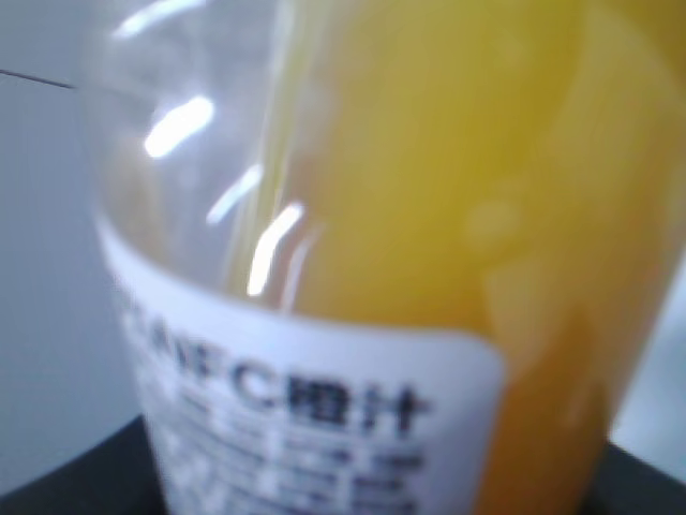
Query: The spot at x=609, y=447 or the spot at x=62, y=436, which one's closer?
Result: Looks like the spot at x=609, y=447.
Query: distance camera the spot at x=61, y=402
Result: Somewhere near 15.1 in.
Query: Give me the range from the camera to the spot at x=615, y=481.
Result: Looks like 2.7 in.
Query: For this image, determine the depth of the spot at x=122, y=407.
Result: It's about 15.4 in away.
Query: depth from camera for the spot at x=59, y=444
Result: The camera is 14.7 in from the spot at x=59, y=444.
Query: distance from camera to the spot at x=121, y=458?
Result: 2.9 in, roughly.
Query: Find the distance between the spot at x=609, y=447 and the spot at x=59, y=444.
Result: Around 15.7 in.
